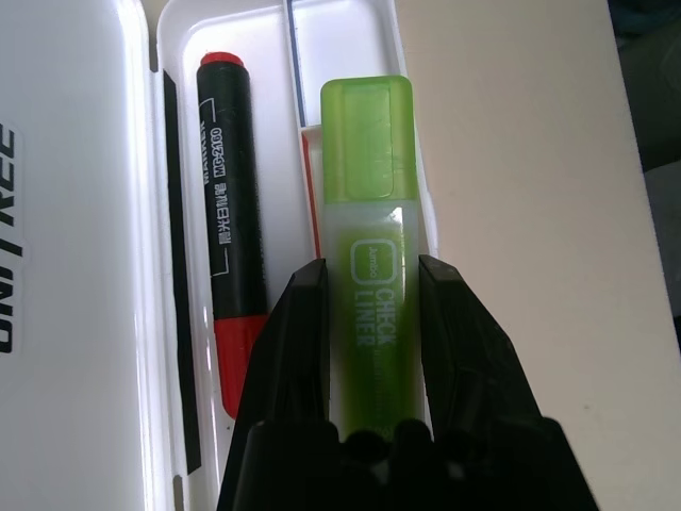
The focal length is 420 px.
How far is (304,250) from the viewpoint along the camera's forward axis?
14.1 cm

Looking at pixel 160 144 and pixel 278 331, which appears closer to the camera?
pixel 278 331

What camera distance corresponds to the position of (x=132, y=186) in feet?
0.440

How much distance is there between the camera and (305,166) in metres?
0.144

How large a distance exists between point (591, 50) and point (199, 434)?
189mm

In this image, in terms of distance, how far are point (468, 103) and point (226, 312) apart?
4.34 inches

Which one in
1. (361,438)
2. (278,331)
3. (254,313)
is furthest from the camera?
(254,313)

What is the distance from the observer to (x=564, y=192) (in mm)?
141

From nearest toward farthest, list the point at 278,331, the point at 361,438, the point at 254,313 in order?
the point at 361,438
the point at 278,331
the point at 254,313

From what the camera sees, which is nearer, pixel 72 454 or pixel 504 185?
pixel 72 454

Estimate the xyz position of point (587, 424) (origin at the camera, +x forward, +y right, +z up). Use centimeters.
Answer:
(12.8, 7.5, -5.1)

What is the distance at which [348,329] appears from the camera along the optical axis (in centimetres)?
10.6

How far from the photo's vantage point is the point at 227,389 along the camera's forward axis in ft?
0.419

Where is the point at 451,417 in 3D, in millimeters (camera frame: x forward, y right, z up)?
(78, 20, -30)

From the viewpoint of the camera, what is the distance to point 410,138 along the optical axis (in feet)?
0.356

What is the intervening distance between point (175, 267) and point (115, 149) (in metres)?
0.041

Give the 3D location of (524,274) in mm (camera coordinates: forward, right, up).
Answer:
(137, 59, -5)

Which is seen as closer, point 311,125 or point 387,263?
point 387,263

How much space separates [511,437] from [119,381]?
0.106 metres

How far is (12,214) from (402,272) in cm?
9.2

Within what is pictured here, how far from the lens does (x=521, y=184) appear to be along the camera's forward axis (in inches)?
5.63

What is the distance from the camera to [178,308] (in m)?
0.136

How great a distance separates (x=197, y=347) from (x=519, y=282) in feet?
0.351
